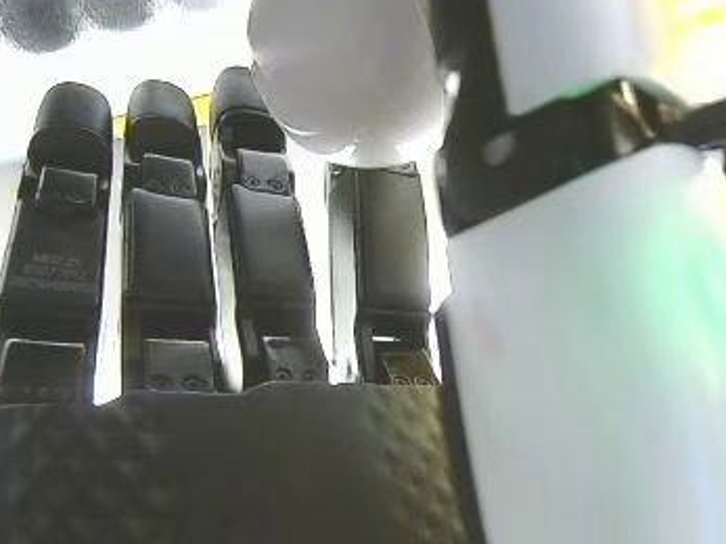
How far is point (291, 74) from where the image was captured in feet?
0.341

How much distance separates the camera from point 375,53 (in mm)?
102

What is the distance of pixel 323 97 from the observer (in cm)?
10.1

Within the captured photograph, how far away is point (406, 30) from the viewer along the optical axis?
102 millimetres
